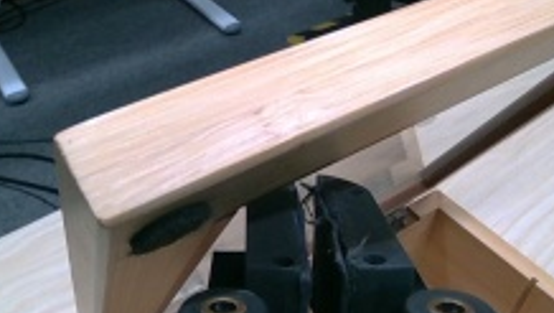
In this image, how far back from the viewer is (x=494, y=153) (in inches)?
19.60

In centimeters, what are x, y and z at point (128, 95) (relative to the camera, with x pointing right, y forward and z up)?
(-44.9, 166.4, 18.2)

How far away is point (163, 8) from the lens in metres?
2.120

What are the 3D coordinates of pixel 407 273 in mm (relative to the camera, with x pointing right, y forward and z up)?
(18, 77, -16)

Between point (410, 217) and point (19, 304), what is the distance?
26.7 cm

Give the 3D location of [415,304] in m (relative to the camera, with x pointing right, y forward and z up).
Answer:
(0.018, 0.072, -0.020)

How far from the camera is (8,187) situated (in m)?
1.342

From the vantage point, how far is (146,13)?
81.93 inches

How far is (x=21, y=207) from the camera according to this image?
129.0 centimetres

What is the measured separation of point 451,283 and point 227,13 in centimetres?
178.4

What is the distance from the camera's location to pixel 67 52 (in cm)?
185.4

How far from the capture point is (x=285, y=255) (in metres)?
0.081

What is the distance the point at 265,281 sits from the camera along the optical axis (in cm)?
7.8

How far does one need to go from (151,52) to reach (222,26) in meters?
0.269

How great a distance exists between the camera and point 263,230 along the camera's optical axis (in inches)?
3.46
